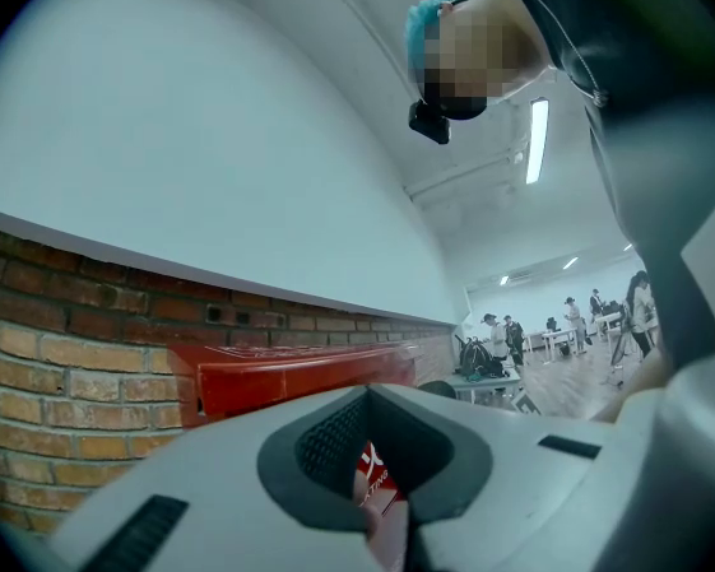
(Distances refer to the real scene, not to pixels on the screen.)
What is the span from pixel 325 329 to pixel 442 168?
2222mm

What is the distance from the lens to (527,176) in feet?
5.419

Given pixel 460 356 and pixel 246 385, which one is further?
pixel 460 356

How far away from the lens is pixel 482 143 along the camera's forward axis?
5.088ft

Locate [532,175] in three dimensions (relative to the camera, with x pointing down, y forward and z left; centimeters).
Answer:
(-133.4, 160.2, -204.4)

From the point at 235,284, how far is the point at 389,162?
1.855 m

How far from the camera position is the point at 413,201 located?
2076mm

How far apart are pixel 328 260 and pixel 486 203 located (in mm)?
2939

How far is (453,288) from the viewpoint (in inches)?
120.60

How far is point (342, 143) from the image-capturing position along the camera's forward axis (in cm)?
91.5

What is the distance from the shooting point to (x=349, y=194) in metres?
0.846

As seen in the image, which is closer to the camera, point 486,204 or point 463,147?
point 463,147

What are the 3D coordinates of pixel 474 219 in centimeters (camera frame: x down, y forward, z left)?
(-114.6, 288.2, -199.0)

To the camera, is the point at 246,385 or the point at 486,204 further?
the point at 486,204

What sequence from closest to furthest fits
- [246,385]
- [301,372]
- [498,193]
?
[246,385]
[301,372]
[498,193]

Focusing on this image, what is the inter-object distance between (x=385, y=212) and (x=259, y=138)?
0.874 metres

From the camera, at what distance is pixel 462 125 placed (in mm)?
1414

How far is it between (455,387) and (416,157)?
96.78 inches

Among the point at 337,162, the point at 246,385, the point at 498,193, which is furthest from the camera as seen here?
the point at 498,193

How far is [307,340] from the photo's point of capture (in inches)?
24.31

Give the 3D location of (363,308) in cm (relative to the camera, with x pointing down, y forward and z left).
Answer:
(9.1, 75.7, -2.5)

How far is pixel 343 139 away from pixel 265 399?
1225 mm

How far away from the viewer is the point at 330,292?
1.919ft
